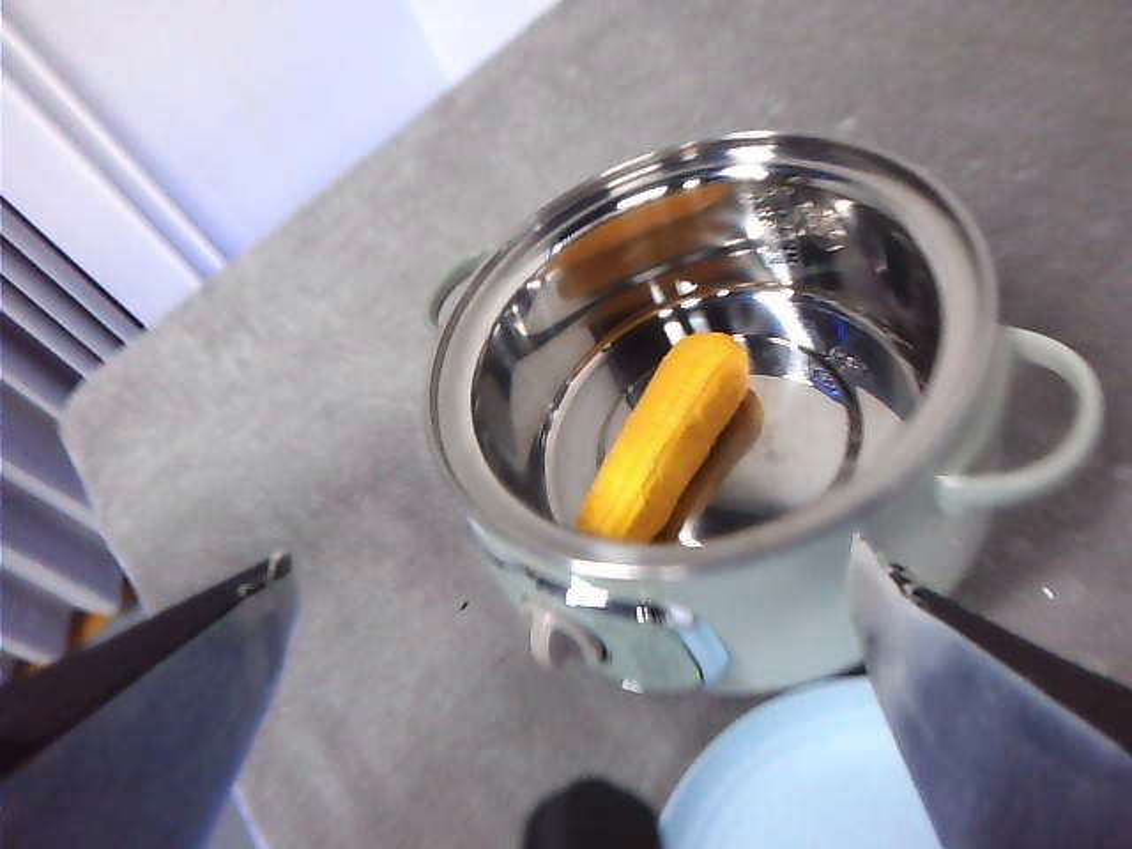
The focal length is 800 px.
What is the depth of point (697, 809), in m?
0.335
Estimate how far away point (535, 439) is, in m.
0.414
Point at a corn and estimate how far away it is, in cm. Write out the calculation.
Position in the image: (667, 437)
Edge pixels: (628, 414), (702, 465)
Size in the image = sqrt((702 - 628)^2 + (465 - 414)^2) = 90 px
Actual size ≈ 4.3 cm
Depth = focal length * actual size / size in the image = 800 * 4.3 / 90 = 38.2 cm
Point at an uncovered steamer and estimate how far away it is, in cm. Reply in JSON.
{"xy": [710, 646], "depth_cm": 29.8}
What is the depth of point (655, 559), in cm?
27.5
